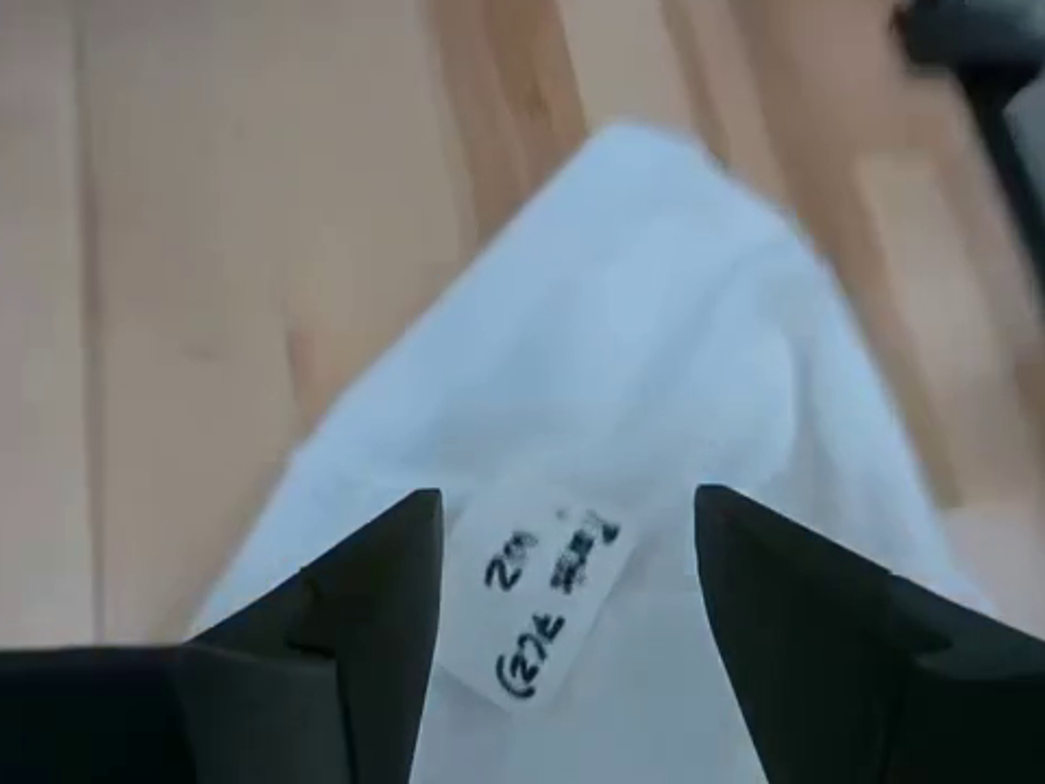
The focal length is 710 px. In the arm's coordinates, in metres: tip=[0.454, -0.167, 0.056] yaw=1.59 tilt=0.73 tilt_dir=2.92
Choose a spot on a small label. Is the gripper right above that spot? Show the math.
Small label: at (549, 593)
Going straight down, the gripper lands at: (514, 564)
Offset right in the picture ≈ 0.008 m
Offset up in the picture ≈ -0.006 m
Picture right, in the arm's axes = (cos(yaw), sin(yaw)) = (cos(1.59), sin(1.59)) = (-0.019, 1.000)
Picture up, in the arm's axes = (-sin(yaw), cos(yaw)) = (-1.000, -0.019)
Move = offset right · picture right + offset up · picture up = 0.008 · (-0.019, 1.000) + (-0.006) · (-1.000, -0.019) = (0.006, 0.008) m
Target = tip + move = (0.454, -0.167) + (0.006, 0.008) = (0.460, -0.159) m
Length of the move = √(0.006² + 0.008²) = 0.010 m
Lined up (within 0.02 m)? 0.010 < 0.02, so yes
